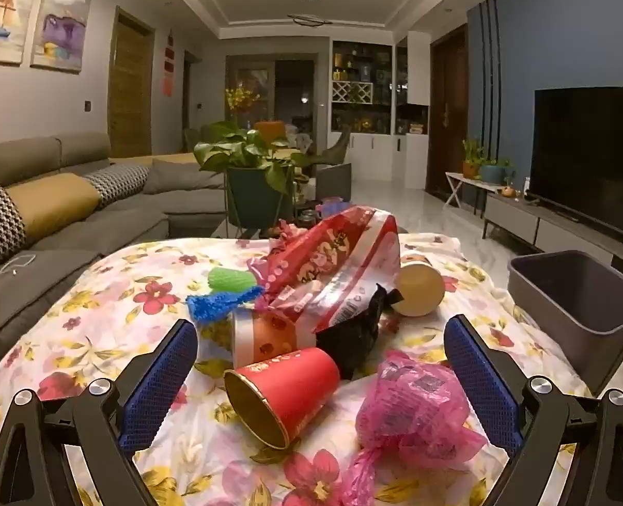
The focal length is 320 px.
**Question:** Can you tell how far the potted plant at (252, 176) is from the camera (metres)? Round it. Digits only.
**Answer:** 0.71

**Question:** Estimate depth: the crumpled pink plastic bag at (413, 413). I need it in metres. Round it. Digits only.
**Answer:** 0.19

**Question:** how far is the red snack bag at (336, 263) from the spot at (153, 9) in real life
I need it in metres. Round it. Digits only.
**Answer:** 3.98

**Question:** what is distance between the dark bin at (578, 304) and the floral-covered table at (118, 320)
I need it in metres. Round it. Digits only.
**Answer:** 0.78

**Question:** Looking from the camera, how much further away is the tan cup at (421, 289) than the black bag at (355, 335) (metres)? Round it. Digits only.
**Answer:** 0.05

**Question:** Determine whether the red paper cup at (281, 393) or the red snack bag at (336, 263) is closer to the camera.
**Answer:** red paper cup

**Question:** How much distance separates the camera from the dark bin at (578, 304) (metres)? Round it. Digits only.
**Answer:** 0.45

